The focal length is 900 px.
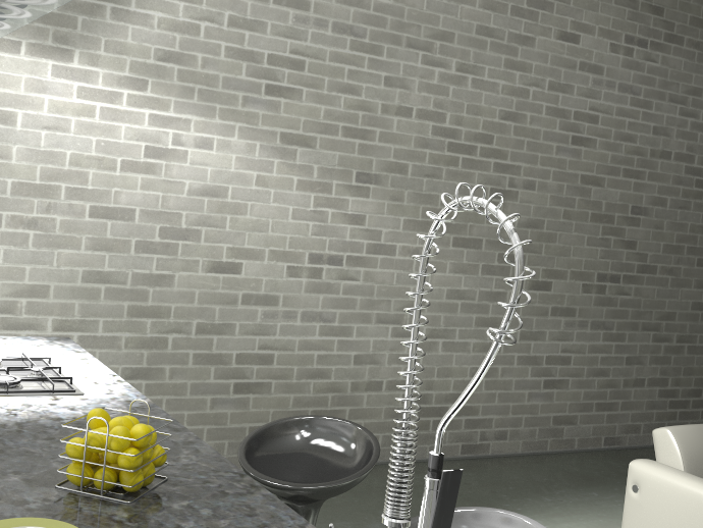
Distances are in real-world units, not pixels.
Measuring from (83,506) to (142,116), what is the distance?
322 centimetres

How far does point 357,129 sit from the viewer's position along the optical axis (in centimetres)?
552

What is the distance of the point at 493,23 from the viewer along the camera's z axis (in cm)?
597

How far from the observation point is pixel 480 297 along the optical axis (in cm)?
619

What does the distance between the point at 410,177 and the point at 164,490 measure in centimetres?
394

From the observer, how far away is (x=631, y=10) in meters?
6.62

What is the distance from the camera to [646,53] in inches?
266

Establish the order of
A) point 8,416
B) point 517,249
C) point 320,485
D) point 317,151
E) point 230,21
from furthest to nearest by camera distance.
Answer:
point 317,151
point 230,21
point 320,485
point 8,416
point 517,249

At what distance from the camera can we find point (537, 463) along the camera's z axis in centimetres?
639

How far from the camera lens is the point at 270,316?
5361 millimetres

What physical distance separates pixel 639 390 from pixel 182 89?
4295 millimetres

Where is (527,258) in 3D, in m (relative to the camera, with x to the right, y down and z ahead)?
(1.22, -0.04, 6.37)

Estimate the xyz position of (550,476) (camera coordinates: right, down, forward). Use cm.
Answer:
(130, 139, 610)

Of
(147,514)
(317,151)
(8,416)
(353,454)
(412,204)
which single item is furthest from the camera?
(412,204)

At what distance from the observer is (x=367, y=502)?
203 inches

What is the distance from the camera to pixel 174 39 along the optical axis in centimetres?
484

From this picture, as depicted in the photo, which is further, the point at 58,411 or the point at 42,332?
the point at 42,332

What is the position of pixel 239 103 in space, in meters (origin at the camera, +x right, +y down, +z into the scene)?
(-0.64, -0.92, 5.09)

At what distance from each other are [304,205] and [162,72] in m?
1.16

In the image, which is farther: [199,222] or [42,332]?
[199,222]

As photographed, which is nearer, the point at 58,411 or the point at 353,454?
the point at 58,411

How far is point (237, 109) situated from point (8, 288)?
159 centimetres

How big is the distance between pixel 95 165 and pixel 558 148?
10.8 feet
